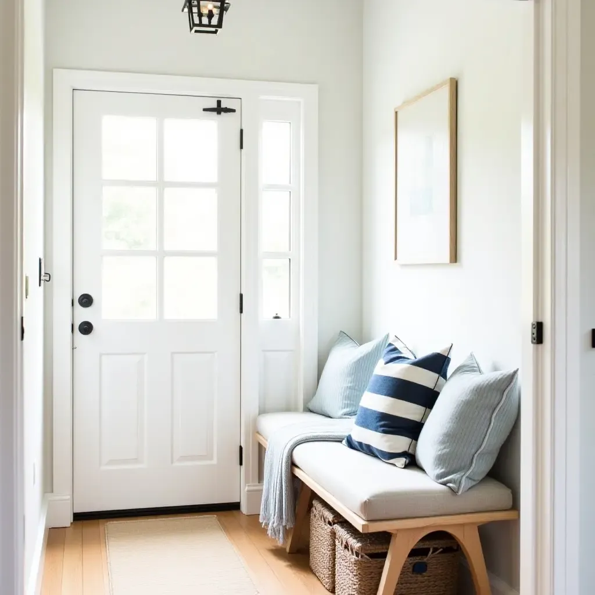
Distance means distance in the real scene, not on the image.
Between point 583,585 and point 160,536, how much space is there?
6.50ft

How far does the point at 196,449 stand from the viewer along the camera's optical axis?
394 centimetres

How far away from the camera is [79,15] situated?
12.2 ft

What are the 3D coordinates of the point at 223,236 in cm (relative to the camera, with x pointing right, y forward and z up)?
(-37, 394, 31)

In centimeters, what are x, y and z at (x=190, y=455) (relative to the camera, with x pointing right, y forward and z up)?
(-54, 394, -80)

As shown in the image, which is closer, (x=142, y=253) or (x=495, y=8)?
(x=495, y=8)

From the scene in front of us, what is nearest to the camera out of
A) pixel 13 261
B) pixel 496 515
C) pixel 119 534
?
pixel 13 261

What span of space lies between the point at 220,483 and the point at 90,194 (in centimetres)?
159

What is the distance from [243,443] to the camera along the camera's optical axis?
3.96 metres

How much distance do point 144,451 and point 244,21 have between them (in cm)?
222

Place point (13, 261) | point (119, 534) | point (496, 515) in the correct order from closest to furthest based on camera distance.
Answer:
point (13, 261) < point (496, 515) < point (119, 534)

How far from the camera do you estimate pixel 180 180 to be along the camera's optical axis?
3910mm

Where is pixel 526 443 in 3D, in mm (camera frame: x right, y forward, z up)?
(678, 2305, -431)

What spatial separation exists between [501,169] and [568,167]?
1.71 ft

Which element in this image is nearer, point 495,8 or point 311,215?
point 495,8

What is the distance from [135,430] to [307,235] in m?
1.31

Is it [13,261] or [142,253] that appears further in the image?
[142,253]

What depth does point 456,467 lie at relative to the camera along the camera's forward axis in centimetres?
258

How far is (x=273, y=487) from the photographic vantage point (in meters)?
3.27

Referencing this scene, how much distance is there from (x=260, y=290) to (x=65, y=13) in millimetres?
1636

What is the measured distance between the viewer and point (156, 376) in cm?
388

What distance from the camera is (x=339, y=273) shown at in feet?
13.4

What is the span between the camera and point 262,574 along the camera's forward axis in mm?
3127
